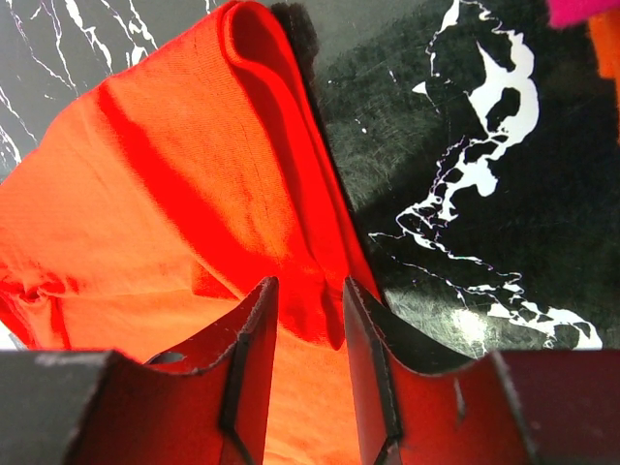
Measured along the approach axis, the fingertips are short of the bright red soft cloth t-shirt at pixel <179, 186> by 4.6 cm.
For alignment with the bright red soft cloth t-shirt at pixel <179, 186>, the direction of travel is left.
